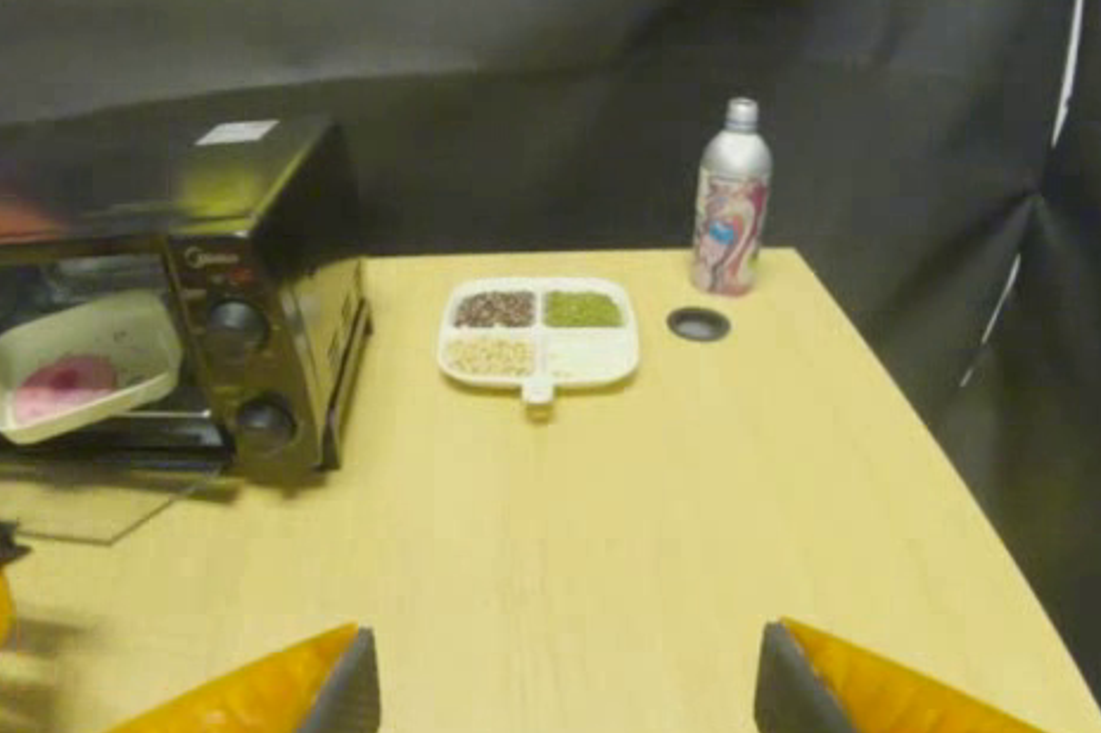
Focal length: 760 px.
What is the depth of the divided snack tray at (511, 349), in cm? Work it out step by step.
Real size ≈ 15.7 cm
Opposite edges: (437, 341), (637, 341)
Size in pixels = 637 - 437 = 200 px
Depth = focal length × real size / size in pixels = 760 × 15.7 / 200 = 59.7 cm
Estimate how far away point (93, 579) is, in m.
0.37
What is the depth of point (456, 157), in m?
0.78
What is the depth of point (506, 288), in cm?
66.7
